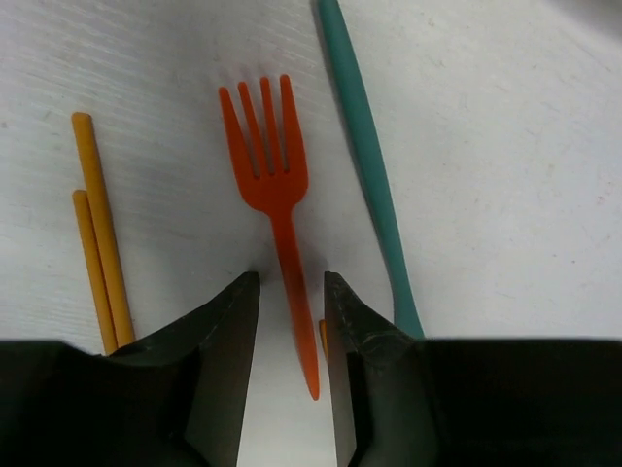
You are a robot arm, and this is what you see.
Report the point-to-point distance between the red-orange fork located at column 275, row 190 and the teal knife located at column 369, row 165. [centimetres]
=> 3.2
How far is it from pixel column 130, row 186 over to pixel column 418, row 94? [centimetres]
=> 9.2
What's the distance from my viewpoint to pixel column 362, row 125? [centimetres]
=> 11.5
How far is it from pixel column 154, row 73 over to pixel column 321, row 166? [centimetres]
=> 5.5
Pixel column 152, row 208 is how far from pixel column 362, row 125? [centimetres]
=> 7.1
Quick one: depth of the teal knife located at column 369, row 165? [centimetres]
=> 12.4
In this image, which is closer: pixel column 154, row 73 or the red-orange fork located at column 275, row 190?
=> pixel column 154, row 73
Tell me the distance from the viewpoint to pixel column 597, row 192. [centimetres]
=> 15.4
